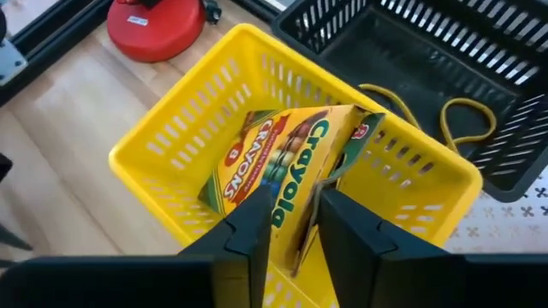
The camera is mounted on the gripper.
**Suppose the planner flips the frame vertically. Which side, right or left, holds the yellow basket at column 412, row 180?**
Right.

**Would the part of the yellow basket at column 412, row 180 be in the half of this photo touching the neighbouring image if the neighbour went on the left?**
No.

